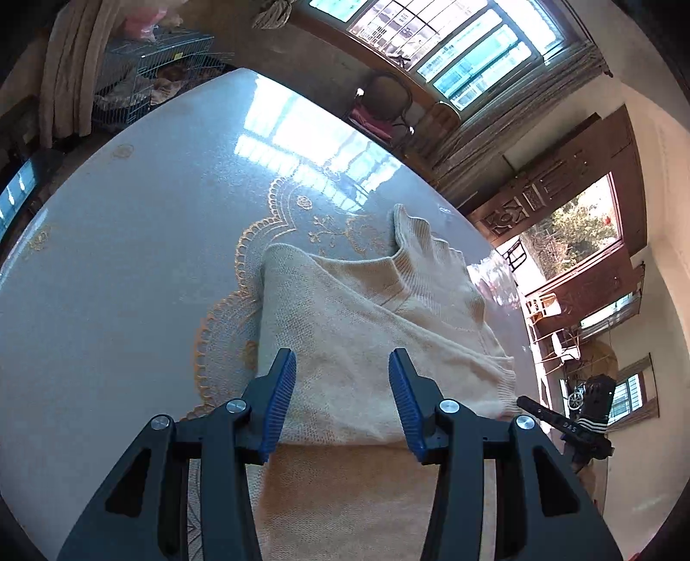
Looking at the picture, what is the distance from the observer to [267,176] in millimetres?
268

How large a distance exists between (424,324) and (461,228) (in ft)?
1.267

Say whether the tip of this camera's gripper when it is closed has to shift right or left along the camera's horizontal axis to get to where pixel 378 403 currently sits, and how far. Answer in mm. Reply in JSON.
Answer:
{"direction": "right", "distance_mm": 31}

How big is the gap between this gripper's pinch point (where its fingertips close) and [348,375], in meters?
0.066

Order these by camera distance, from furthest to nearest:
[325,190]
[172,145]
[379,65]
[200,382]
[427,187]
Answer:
[379,65]
[427,187]
[325,190]
[172,145]
[200,382]

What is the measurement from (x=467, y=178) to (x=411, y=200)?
2250 mm

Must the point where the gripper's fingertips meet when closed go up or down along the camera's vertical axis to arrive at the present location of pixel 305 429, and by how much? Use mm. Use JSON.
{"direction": "down", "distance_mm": 53}

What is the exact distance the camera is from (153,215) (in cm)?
17.0

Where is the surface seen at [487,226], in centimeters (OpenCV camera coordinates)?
(166.7, -69.5, 259.1)

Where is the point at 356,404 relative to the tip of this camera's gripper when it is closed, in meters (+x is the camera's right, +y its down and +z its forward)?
(0.012, 0.050, 0.048)

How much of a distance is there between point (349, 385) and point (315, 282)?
0.085 meters

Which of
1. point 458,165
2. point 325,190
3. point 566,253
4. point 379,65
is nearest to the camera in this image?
point 325,190

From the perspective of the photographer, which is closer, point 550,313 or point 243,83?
point 243,83

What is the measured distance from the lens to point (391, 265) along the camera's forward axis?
0.936 ft

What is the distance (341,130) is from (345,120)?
1494mm

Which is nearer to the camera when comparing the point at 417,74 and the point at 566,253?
the point at 417,74

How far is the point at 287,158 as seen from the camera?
305 millimetres

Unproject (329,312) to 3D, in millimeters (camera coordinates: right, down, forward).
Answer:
(-8, 19, 207)

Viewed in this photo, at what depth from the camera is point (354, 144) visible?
0.439m

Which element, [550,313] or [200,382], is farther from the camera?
[550,313]

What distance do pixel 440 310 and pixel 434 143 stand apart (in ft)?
7.603

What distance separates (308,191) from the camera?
29.7 centimetres

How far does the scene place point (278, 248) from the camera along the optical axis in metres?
0.211

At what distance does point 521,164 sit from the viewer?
1974 millimetres

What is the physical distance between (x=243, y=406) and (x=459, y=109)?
8.829 feet

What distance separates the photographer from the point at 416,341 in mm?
260

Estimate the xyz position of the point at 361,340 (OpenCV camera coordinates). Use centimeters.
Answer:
(1.7, 4.3, 21.5)
